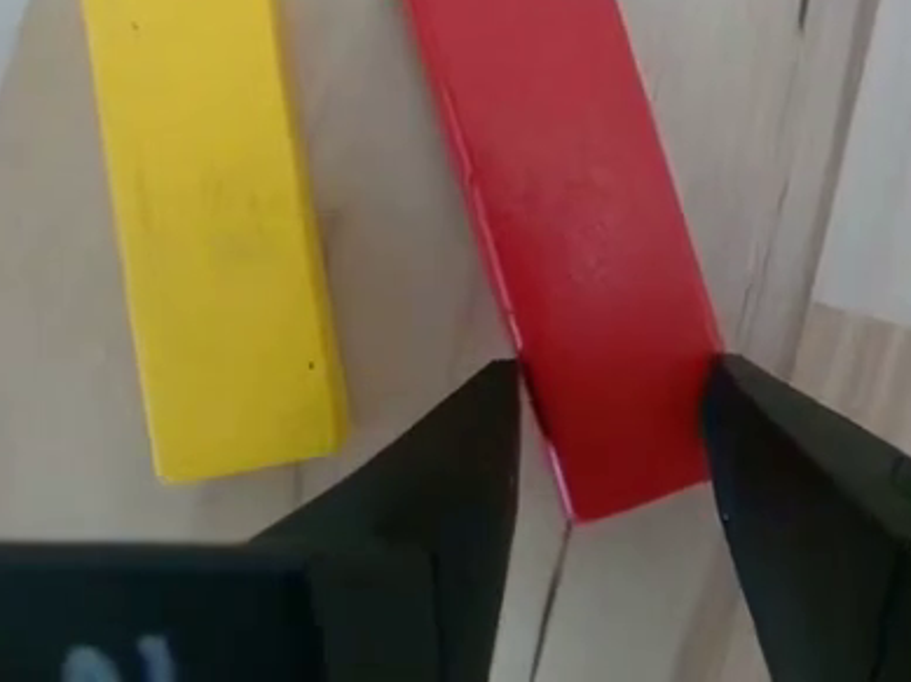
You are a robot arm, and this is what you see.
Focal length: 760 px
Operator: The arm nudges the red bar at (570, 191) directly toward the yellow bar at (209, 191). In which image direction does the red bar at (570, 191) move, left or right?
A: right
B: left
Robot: B
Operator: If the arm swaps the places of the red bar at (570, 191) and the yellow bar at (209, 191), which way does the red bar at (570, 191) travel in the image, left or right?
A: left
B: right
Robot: A
